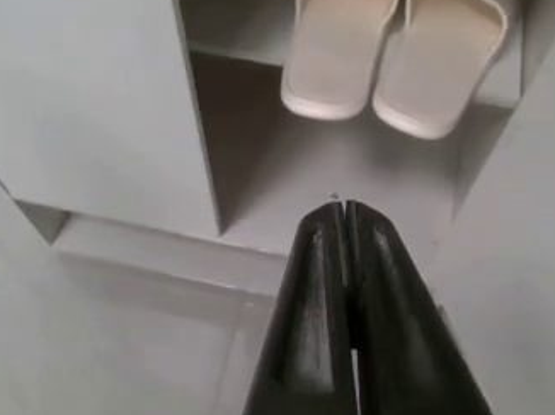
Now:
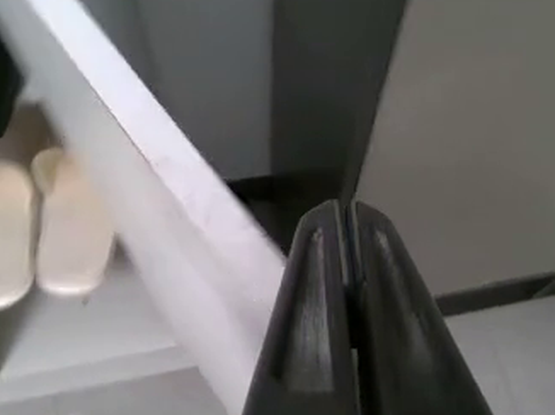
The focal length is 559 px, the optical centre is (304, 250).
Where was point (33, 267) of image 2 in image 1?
[370, 92]
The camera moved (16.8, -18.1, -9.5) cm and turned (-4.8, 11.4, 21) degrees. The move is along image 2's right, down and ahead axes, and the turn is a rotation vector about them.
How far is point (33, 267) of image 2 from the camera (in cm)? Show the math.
Match in image 1: (370, 92)
Lens distortion: small
With the camera's turn undone = (370, 92) rotated by (4.8, -11.4, -21) degrees = (189, 46)
Shift in y = 46 − 267 = -221 px
Pixels from centre = 46 − 250 = -204 px
Depth = (focal length × move down − pixels from centre × move ahead) / shift = (559 × (-18.1) − (-204) × (-9.5)) / (-221) = (-10117.9 − 1938) / (-221) = -12055.9 / (-221) = 54.6 cm
